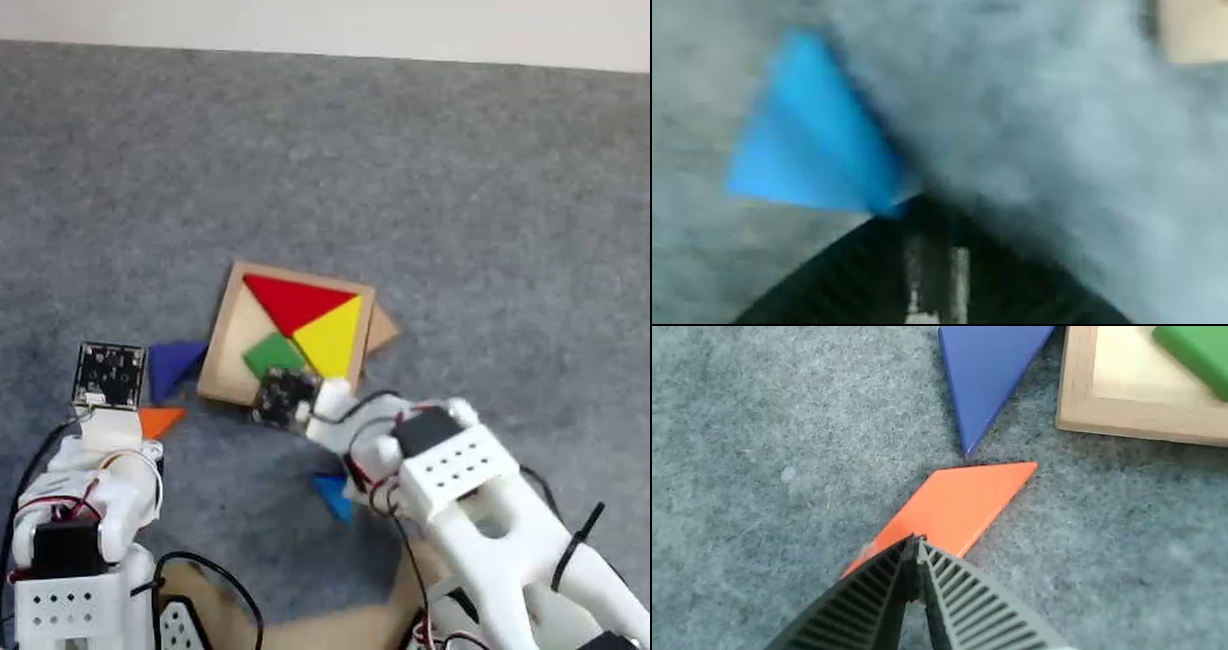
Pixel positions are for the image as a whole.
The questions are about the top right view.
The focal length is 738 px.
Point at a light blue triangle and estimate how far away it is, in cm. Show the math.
Pixel: (814, 134)
Endpoints: (820, 207), (843, 68)
Size in pixels = √((843 - 820)² + (207 - 68)²) = 141 px
Actual size ≈ 2.5 cm
Depth = focal length × actual size / size in pixels = 738 × 2.5 / 141 = 13.1 cm
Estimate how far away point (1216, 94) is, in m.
0.14
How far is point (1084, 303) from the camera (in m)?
0.10
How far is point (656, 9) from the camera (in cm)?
12.0
